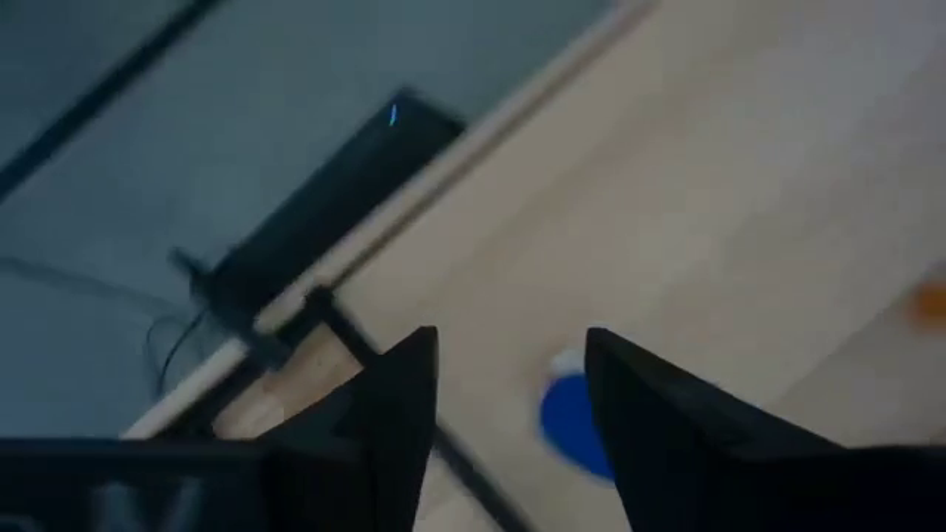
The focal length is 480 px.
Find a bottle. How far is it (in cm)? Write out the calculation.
Pixel: (569, 421)
Edges: (554, 358), (581, 469)
Apparent size = sqrt((581 - 554)**2 + (469 - 358)**2) = 114 px
Real size ~ 5.6 cm
Depth = focal length * real size / apparent size = 480 * 5.6 / 114 = 23.6 cm
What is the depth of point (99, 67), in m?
1.290
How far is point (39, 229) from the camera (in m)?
1.285
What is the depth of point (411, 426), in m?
0.077
